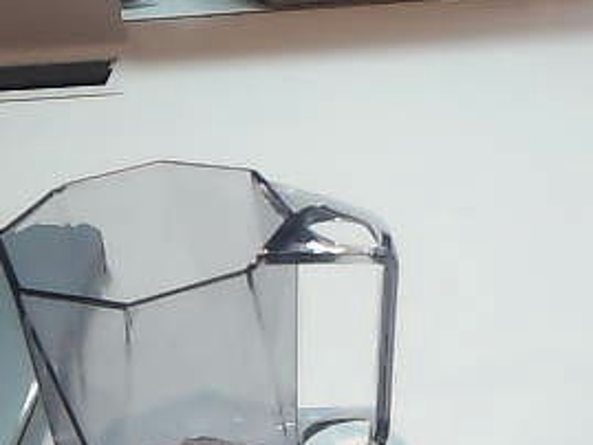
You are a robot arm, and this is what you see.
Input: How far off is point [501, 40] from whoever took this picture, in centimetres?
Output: 68.5 cm
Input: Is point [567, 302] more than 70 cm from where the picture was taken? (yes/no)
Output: no
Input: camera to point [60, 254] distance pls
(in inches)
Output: 11.5 in
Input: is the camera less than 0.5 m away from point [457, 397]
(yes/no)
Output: yes
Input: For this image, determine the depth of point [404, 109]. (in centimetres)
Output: 59.5 cm
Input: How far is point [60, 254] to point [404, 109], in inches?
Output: 13.3 in
